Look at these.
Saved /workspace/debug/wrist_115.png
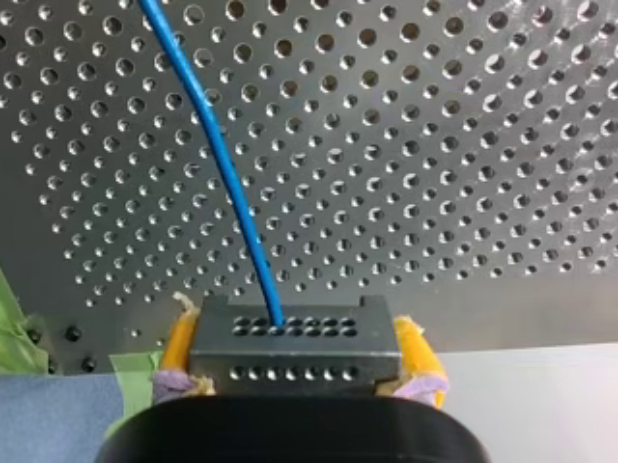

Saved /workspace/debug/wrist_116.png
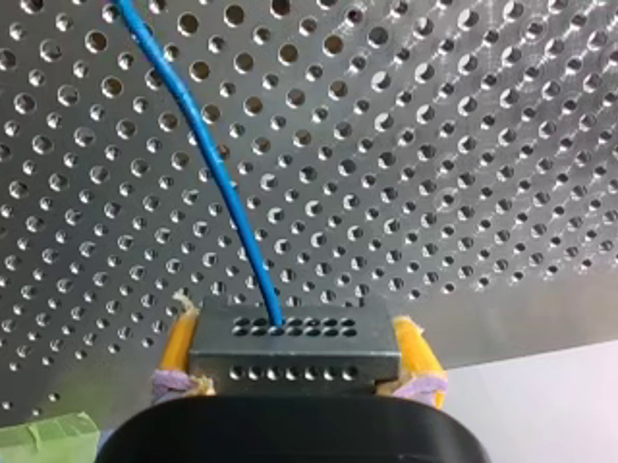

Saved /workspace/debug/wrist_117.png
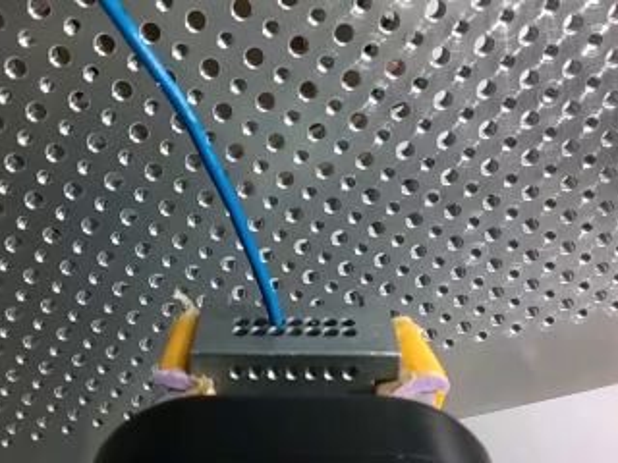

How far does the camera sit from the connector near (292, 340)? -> Roughly 11.3 centimeters.
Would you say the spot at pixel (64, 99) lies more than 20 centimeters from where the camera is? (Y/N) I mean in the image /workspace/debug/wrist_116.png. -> Y.
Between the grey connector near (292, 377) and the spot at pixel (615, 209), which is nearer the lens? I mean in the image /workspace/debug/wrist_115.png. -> The grey connector near (292, 377).
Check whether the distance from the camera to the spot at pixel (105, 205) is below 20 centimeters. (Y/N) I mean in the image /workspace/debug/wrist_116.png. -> N.
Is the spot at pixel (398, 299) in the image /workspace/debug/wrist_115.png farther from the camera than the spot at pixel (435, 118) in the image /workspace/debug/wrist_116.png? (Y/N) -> Y.
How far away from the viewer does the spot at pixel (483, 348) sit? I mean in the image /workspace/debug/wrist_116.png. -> Roughly 37.3 centimeters.
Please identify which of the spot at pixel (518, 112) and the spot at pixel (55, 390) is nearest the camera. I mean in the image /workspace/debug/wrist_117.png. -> The spot at pixel (518, 112).
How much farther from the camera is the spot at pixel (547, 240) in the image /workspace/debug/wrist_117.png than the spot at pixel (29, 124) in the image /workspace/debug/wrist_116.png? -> 5.8 centimeters.
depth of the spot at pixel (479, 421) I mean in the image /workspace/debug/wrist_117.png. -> Roughly 39.0 centimeters.
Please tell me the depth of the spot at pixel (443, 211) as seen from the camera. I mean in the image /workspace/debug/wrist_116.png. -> Roughly 31.5 centimeters.
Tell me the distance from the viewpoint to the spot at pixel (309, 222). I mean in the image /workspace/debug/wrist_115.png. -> Roughly 34.4 centimeters.
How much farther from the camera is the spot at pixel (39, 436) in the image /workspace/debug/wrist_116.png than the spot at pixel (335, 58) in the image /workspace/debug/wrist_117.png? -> 11.2 centimeters.
